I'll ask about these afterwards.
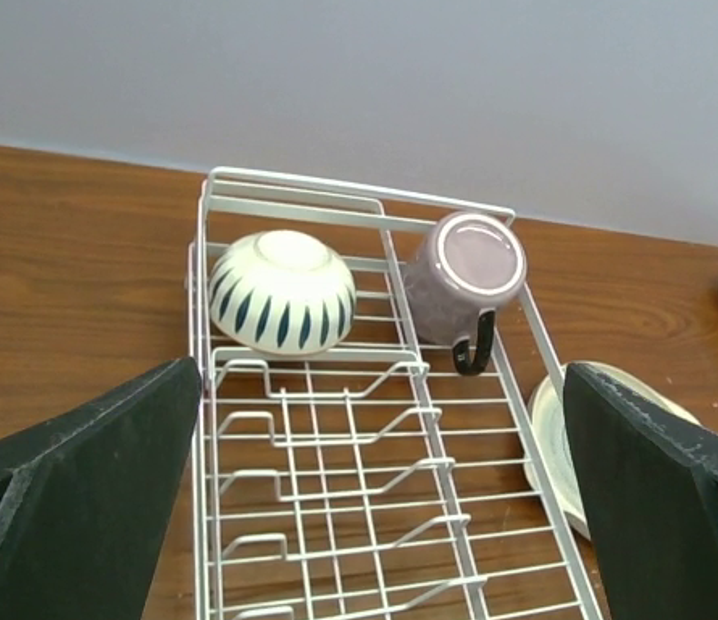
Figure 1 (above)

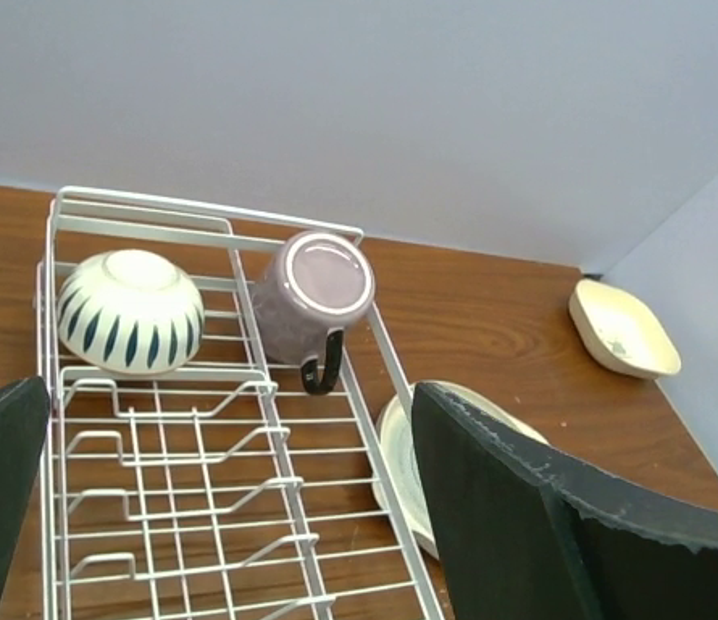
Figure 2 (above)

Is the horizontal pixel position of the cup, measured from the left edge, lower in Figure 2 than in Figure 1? Yes.
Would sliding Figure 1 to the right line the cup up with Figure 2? No.
